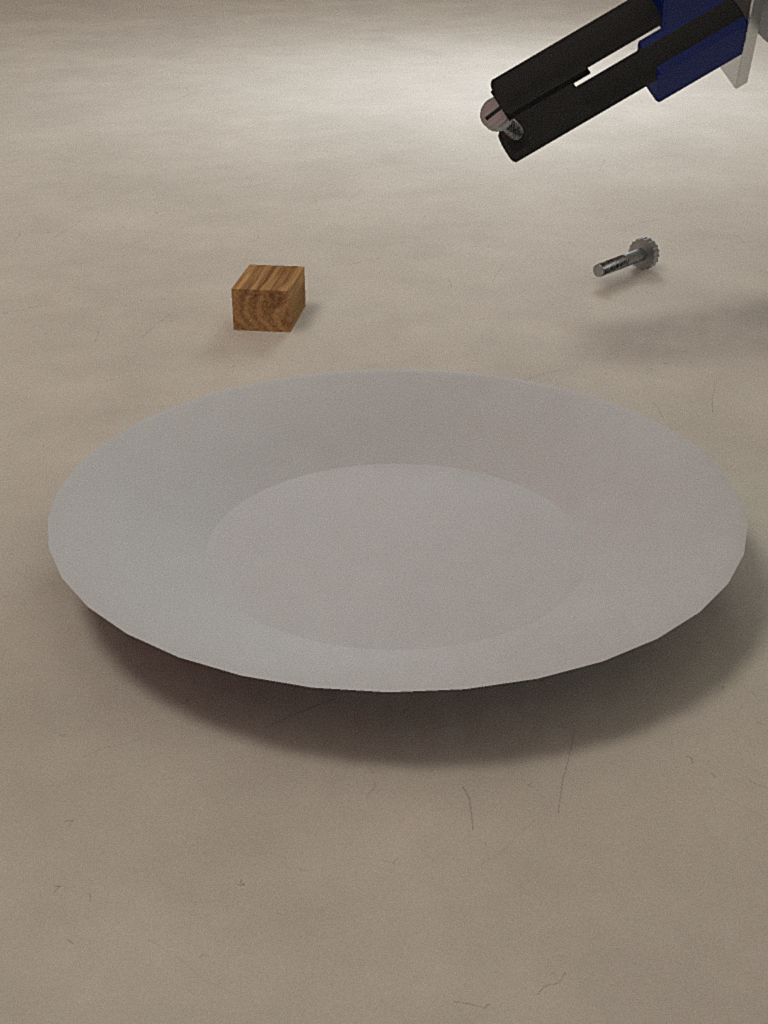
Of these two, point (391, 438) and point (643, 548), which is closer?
point (643, 548)

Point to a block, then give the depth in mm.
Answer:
[268,298], 543 mm

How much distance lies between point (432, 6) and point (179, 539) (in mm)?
1228

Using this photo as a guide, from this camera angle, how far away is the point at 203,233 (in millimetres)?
679

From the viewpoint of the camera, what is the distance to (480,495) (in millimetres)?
408

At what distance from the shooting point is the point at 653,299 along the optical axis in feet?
1.914

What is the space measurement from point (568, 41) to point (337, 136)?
1.451ft

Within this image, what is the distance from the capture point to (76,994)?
0.793 ft

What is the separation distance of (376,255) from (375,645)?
34.6 cm

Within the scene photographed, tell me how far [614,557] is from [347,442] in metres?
0.105

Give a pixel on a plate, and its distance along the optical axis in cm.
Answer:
(397, 530), 38.8 cm

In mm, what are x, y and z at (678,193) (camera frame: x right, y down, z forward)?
(163, -176, 744)

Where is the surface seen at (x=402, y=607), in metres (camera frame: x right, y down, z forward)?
(0.005, 0.025, 0.351)

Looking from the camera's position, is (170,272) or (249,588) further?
(170,272)

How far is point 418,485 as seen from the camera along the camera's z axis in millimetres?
414

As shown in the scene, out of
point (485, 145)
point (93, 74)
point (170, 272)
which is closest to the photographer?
point (170, 272)

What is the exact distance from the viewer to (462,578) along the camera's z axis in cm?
36.4

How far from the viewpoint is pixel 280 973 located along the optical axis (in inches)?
9.67

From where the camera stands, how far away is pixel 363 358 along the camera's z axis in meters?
0.522
